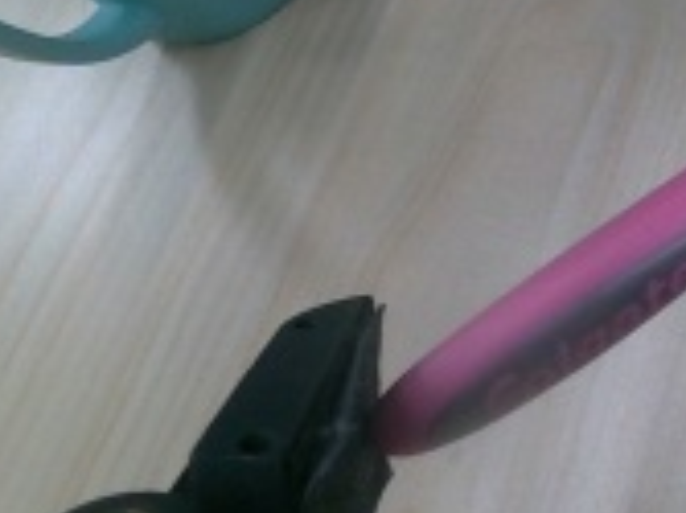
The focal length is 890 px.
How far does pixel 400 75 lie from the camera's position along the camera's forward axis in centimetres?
22.6

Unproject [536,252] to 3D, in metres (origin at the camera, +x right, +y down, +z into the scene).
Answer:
(0.042, -0.001, 0.191)

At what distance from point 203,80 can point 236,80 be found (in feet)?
0.035

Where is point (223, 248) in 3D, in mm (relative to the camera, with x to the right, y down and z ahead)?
(-28, -2, 229)

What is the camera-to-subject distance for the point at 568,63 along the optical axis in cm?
20.5

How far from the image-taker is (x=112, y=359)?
0.231m

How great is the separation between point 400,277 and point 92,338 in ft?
0.273

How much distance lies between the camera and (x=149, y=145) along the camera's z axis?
254mm

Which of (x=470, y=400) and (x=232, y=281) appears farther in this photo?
(x=232, y=281)

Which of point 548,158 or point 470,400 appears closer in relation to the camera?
point 470,400

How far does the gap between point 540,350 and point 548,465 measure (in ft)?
0.307

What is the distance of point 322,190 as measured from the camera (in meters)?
0.223

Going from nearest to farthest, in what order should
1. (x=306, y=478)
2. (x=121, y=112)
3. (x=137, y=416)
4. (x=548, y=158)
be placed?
(x=306, y=478)
(x=548, y=158)
(x=137, y=416)
(x=121, y=112)

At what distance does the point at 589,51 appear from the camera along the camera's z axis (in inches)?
8.05

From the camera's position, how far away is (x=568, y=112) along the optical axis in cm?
20.0

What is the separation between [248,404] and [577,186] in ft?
0.425

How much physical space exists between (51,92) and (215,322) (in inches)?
3.94

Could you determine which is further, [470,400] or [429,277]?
[429,277]

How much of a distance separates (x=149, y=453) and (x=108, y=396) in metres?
0.020

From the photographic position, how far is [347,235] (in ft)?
0.703

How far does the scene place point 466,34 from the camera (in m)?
0.222

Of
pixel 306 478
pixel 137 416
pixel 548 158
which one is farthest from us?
pixel 137 416

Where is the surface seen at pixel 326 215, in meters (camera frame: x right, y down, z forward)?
(-0.003, -0.010, 0.219)
